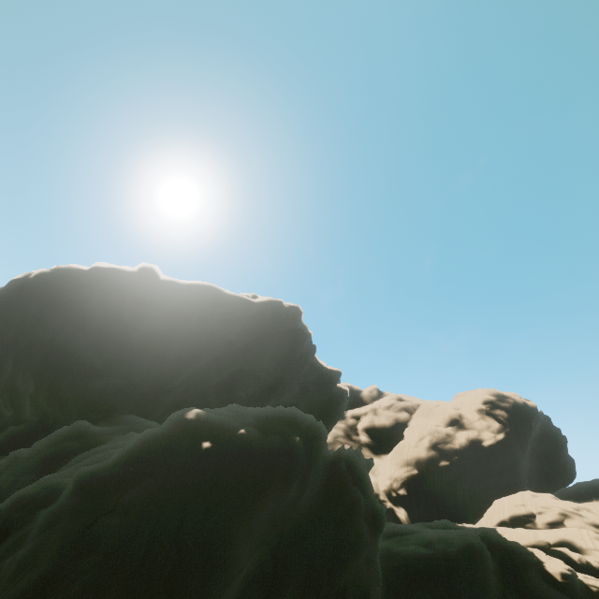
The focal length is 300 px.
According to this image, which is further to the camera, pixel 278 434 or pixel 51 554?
pixel 278 434

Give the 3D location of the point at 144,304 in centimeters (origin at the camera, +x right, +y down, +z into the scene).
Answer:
(-1739, 58, 3362)

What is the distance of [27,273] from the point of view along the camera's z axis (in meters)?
32.3

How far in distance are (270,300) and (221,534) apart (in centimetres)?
3150

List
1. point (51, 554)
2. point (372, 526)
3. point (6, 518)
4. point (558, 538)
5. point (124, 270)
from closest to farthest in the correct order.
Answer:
point (51, 554)
point (6, 518)
point (372, 526)
point (558, 538)
point (124, 270)

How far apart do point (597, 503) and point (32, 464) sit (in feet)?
258

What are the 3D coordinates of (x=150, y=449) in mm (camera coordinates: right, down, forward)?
(-6075, 6113, 12188)

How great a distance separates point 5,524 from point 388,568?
56.9 feet

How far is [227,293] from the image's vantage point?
121 feet

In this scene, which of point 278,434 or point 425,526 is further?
point 425,526

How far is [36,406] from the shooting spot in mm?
26234

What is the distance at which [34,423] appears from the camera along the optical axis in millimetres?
25422

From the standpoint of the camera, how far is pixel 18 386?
2775 centimetres

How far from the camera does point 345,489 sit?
47.5 feet

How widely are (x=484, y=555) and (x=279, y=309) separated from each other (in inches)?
1207

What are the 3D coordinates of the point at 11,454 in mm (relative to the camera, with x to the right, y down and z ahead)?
(-18994, 10223, 19766)

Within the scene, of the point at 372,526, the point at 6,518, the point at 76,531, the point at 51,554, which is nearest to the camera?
the point at 51,554

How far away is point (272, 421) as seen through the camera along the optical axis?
51.8 feet

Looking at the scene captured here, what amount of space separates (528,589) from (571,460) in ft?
273

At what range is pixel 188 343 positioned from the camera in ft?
104

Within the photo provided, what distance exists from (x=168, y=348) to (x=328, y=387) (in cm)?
2854

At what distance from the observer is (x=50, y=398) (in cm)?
2552

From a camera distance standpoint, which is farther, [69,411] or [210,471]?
[69,411]
